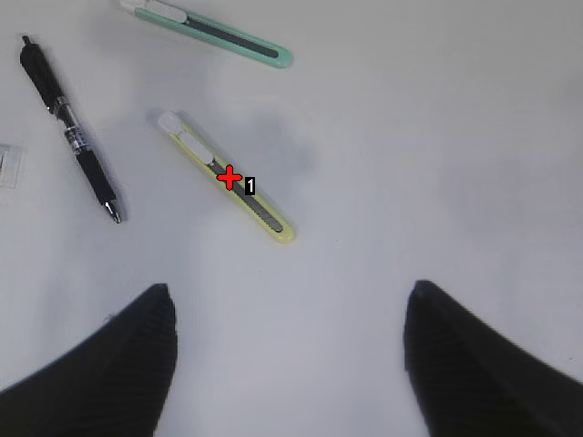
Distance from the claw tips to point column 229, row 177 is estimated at 21.0 centimeters.
